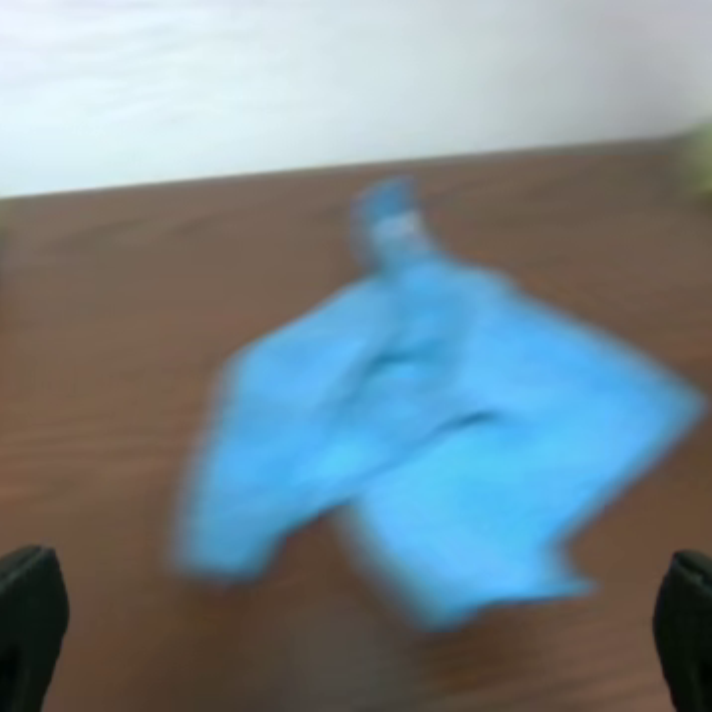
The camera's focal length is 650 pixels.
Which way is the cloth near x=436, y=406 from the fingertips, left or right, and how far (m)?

Right by 0.044 m.

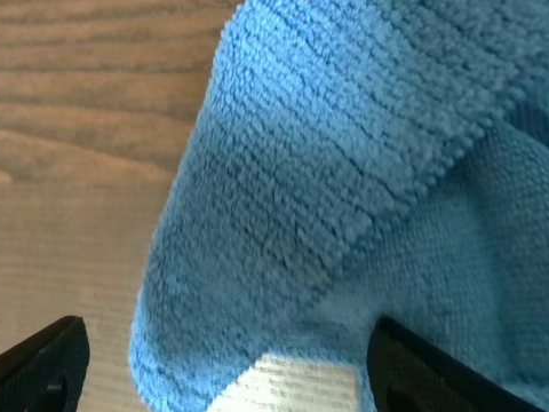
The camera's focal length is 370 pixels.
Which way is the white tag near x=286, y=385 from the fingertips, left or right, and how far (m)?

Right by 0.021 m.

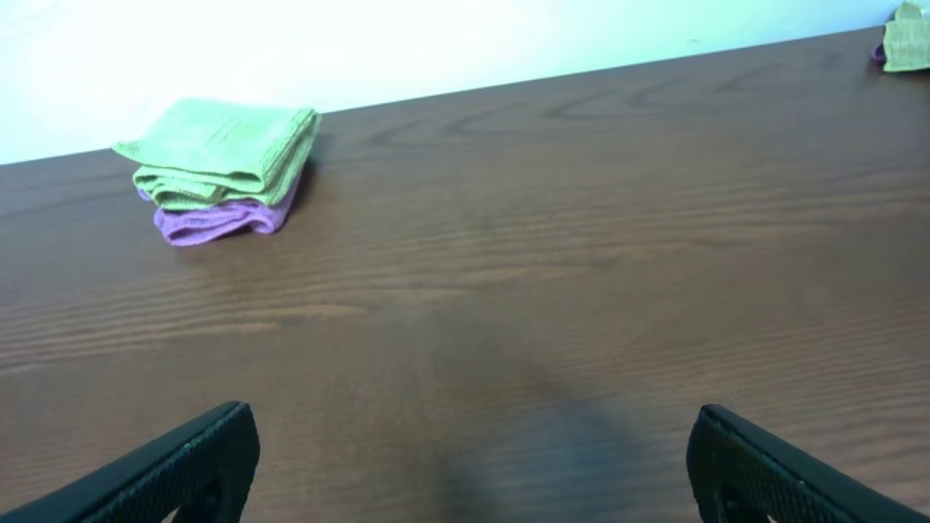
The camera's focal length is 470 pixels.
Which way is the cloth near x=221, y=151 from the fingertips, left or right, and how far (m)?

Left by 0.207 m.

